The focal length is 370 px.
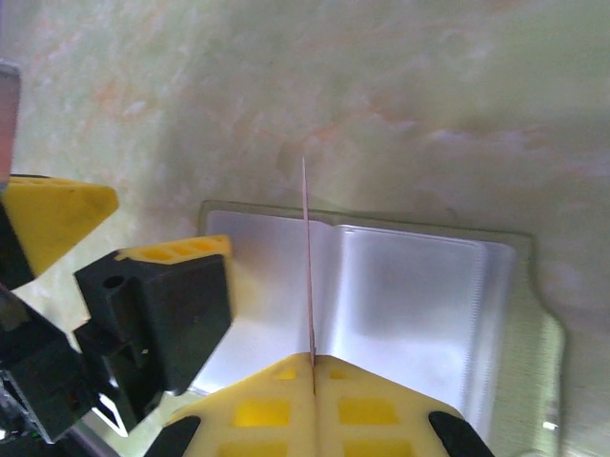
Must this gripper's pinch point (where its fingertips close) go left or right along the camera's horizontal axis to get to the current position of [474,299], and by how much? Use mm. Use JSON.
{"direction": "right", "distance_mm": 65}

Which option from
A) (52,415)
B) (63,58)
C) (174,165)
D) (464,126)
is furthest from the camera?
(63,58)

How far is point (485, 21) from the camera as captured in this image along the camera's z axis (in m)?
0.146

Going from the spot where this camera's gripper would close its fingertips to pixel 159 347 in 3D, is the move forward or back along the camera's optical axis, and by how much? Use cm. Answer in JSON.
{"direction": "forward", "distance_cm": 3.8}

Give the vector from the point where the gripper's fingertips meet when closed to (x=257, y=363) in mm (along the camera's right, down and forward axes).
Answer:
(-30, 40, 117)

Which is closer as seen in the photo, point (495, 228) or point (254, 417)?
point (254, 417)

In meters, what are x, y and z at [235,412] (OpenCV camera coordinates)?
(-0.013, 0.034, 0.068)

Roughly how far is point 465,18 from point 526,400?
15.2 cm

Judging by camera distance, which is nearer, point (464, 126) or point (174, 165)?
point (464, 126)

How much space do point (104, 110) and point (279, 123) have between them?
0.187 metres

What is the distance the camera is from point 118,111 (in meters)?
0.292

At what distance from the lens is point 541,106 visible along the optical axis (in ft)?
0.444

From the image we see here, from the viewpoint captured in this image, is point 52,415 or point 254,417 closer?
point 254,417

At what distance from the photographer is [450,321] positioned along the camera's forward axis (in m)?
0.152

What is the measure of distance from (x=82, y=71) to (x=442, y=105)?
1.052 feet

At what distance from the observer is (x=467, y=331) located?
14.9cm

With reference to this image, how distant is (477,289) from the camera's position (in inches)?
5.79

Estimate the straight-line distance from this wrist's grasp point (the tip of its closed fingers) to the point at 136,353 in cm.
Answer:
6.9

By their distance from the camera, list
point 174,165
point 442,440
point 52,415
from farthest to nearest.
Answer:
point 174,165
point 52,415
point 442,440

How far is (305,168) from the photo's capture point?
0.633 feet

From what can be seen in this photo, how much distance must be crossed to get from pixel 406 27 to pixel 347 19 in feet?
0.105

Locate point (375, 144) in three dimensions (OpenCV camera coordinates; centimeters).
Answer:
(3.1, -3.9, 17.2)

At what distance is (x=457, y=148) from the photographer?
0.498 feet

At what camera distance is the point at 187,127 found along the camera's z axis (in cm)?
24.6

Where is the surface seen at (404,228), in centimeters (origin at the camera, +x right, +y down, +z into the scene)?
(4.3, 0.0, 16.3)

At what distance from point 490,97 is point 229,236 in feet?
0.503

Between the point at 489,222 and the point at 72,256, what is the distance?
0.342m
